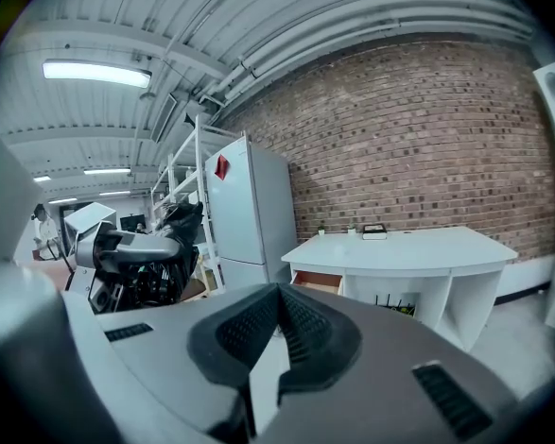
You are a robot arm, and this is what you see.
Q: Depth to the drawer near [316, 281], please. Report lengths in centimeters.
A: 87.5
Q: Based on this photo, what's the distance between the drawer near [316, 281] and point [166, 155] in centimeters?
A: 388.0
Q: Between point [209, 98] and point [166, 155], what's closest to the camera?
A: point [209, 98]
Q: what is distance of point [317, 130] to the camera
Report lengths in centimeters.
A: 115.2
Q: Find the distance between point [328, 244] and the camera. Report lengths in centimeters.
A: 95.5
